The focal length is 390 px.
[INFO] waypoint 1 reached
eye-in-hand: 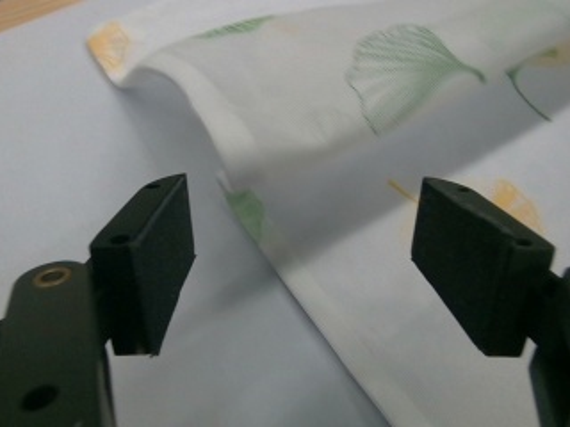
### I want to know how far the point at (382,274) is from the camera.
Close to 0.145m.

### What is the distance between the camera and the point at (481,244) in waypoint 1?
Maybe 0.083m.

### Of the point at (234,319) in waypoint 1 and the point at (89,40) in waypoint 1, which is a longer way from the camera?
The point at (89,40) in waypoint 1 is deeper.

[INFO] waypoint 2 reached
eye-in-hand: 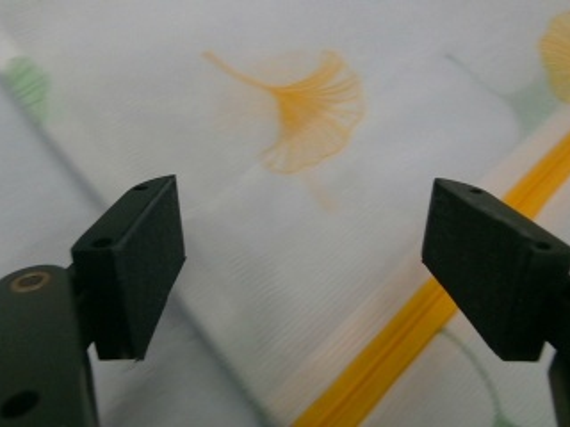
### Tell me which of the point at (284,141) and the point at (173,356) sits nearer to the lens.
That would be the point at (173,356).

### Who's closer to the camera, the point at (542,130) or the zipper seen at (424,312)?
The zipper seen at (424,312), it seems.

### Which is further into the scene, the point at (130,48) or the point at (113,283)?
I'd go with the point at (130,48).

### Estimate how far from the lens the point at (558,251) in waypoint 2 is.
0.072m.

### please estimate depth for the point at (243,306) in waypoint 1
0.141m from the camera.

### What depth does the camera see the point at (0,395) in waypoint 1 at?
Close to 0.049m.

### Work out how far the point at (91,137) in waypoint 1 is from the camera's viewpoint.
Approximately 0.177m.

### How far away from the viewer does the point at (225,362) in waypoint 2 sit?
Roughly 0.116m from the viewpoint.

